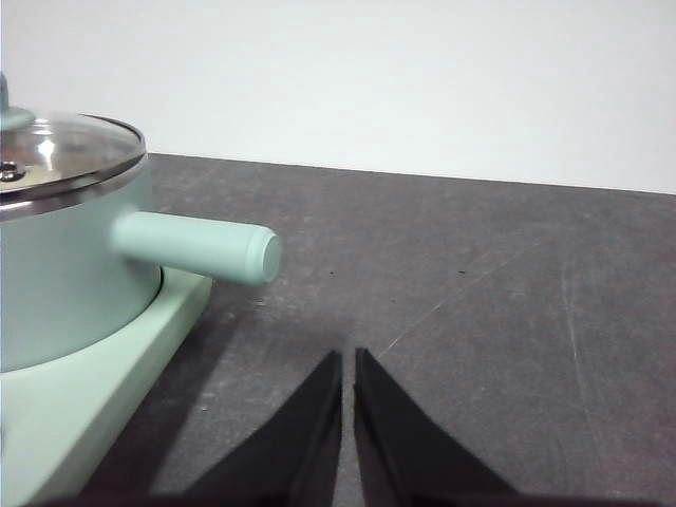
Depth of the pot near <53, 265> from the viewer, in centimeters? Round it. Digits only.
23
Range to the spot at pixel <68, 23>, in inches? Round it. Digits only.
27
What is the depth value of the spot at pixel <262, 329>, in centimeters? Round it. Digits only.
37
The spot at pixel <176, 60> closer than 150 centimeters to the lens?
Yes
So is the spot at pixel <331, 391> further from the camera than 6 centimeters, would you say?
Yes
